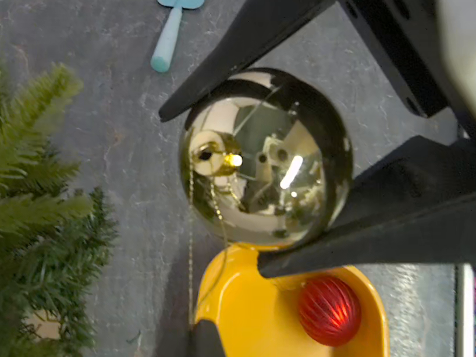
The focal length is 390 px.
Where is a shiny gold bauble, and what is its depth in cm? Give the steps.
Location: (264, 141)
Edges: (211, 93), (322, 230)
Size in the image = sqrt((322 - 211)^2 + (230 - 93)^2) = 176 px
Real size ≈ 4.9 cm
Distance from the camera = focal length * real size / size in the image = 390 * 4.9 / 176 = 10.9 cm
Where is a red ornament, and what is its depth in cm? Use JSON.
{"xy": [330, 304], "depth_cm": 36.9}
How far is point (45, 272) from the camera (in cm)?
24.7
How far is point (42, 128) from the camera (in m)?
0.18
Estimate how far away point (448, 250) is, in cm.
9.8
